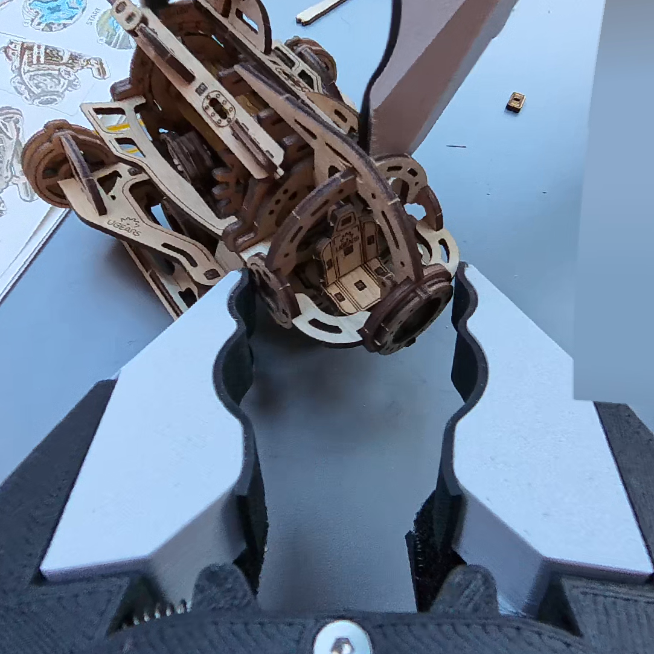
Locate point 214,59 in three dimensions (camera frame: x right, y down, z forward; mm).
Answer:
(-37, -91, 163)

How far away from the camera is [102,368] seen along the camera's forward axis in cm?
17.8

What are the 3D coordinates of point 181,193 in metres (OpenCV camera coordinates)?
(-0.042, -0.040, 0.146)

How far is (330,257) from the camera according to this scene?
5.23 inches

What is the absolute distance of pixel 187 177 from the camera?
15.4 cm

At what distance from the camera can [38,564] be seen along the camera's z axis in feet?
0.216

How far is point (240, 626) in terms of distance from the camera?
54 mm

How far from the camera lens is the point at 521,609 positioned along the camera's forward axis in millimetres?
67

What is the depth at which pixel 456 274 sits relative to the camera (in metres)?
0.123

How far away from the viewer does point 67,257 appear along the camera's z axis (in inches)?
7.90

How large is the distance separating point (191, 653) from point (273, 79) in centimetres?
13.7

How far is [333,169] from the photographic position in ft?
0.392

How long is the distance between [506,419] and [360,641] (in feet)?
0.141

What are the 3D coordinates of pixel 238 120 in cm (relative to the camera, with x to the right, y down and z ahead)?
(-2.3, -5.5, 12.8)
